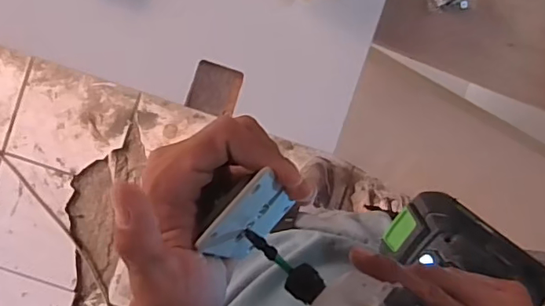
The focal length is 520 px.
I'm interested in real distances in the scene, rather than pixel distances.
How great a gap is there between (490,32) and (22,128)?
4.034 feet

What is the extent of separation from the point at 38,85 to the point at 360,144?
2.877ft

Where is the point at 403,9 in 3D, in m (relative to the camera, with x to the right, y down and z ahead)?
(0.143, -0.157, 0.569)

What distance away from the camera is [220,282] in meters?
0.285

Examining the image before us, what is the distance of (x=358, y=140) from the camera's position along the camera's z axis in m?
1.397

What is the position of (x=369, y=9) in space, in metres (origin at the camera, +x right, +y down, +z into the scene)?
(0.102, -0.152, 0.547)

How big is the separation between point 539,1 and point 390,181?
0.829 metres

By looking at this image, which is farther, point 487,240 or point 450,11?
point 450,11

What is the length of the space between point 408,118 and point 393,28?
2.438 ft

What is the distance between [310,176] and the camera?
1323 mm

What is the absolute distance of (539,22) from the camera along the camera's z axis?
569 mm

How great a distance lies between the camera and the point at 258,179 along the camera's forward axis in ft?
0.865

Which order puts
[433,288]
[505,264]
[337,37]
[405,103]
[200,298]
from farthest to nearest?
[405,103] > [337,37] > [505,264] > [433,288] > [200,298]

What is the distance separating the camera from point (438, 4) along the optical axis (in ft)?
1.858

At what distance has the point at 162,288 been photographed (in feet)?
0.793

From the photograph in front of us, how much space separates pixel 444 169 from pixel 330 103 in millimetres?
763

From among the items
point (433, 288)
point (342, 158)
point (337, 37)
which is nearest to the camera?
point (433, 288)

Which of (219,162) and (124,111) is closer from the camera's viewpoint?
(219,162)

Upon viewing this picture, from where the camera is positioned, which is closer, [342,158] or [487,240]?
[487,240]

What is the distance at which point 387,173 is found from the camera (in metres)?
1.365

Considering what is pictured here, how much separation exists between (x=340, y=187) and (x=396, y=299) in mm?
1121

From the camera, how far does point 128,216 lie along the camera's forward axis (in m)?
0.212

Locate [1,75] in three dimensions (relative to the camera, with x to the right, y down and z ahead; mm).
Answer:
(-736, -210, 1409)
